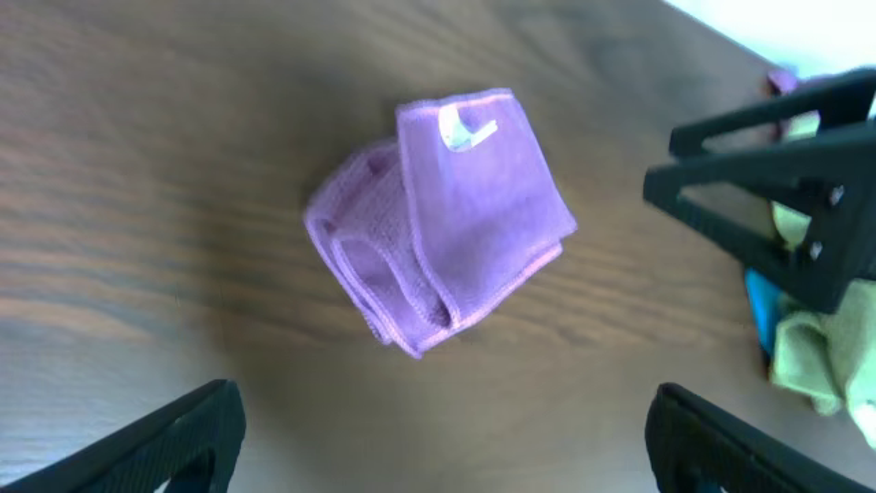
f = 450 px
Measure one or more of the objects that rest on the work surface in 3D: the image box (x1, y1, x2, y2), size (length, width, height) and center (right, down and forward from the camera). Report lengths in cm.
- purple folded cloth: [305, 89, 576, 357], [14.7, 11.1, 5.2], [0.8, -2.2, 25.6] cm

